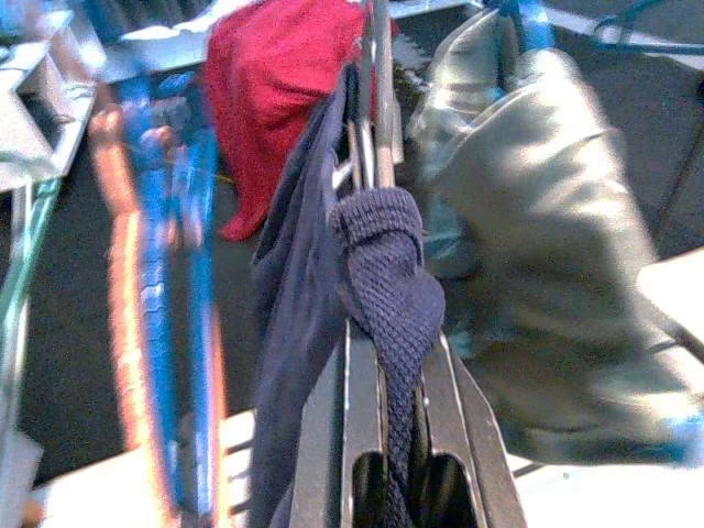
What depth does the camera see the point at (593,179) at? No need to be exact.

Around 13 cm

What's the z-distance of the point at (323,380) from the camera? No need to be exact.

Around 8 cm

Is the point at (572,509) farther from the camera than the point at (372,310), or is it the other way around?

The point at (572,509)

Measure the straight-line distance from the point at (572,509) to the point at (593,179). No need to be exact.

Around 81 cm

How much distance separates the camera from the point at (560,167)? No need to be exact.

Around 13 cm

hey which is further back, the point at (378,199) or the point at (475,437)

The point at (378,199)

